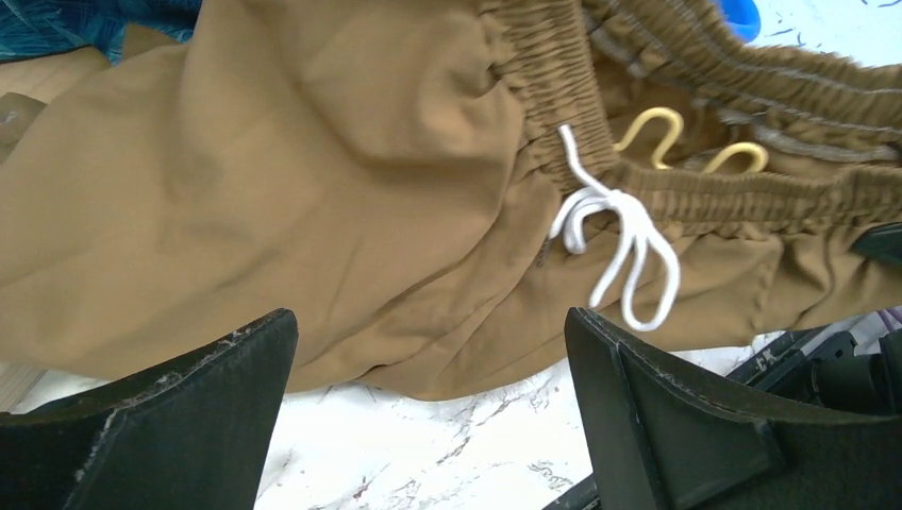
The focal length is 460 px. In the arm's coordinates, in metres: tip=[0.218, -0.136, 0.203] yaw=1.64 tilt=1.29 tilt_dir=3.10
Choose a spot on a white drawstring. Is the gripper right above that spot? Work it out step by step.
White drawstring: pixel (630, 217)
Going straight down, the gripper lands at: (337, 390)
Offset right in the image ~ 0.119 m
Offset up in the image ~ 0.075 m
Image right, in the arm's axes = (cos(yaw), sin(yaw)) = (cos(1.64), sin(1.64)) = (-0.069, 0.998)
Image up, in the arm's axes = (-sin(yaw), cos(yaw)) = (-0.998, -0.069)
Move = offset right * image right + offset up * image up = 0.119 * (-0.069, 0.998) + 0.075 * (-0.998, -0.069) = (-0.083, 0.114) m
Target = tip + move = (0.218, -0.136) + (-0.083, 0.114) = (0.135, -0.022) m
Distance to move = sqrt((-0.083)**2 + 0.114**2) = 0.141 m
Lined up (within 0.02 m)? 0.141 >= 0.02, so no
